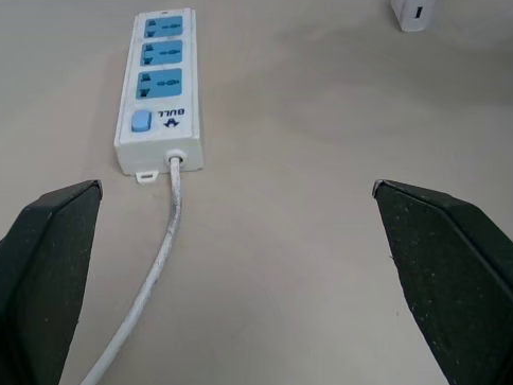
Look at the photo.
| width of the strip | 5.7cm |
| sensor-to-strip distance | 30.4cm |
